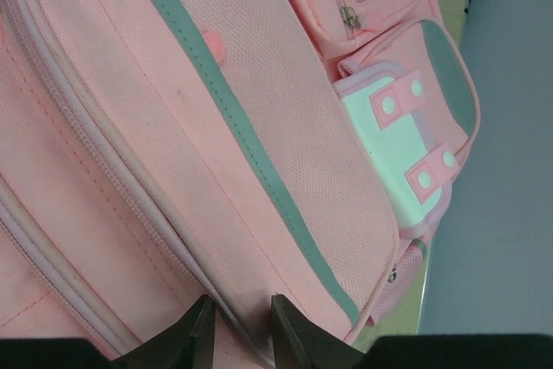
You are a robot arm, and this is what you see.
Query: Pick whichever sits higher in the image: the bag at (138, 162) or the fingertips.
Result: The bag at (138, 162) is higher in the image.
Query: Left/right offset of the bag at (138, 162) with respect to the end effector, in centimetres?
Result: It comes to 3 cm left.
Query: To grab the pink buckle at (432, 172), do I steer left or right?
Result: I'd say right.
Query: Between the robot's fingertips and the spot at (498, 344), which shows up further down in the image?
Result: In the image, the spot at (498, 344) appears further down.
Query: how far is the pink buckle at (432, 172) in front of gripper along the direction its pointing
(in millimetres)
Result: The pink buckle at (432, 172): 125 mm.
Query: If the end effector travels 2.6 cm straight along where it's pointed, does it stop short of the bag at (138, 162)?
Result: no
